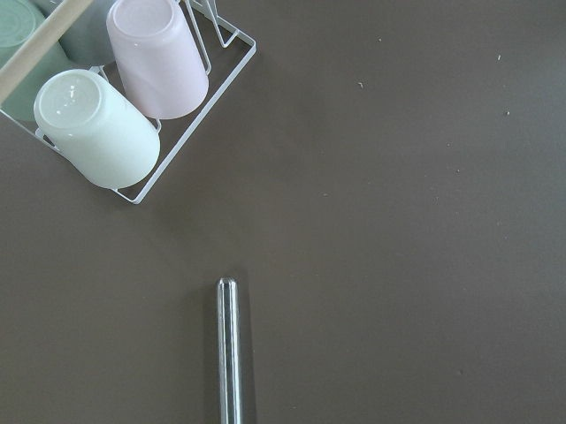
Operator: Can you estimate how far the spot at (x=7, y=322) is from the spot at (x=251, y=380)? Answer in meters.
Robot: 0.255 m
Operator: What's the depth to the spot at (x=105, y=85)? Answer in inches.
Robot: 11.8 in
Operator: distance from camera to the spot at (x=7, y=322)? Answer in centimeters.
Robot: 41.7 cm
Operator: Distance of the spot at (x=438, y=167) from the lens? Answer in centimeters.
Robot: 46.9 cm
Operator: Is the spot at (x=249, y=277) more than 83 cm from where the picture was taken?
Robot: no
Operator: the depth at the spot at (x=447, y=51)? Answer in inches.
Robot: 19.5 in
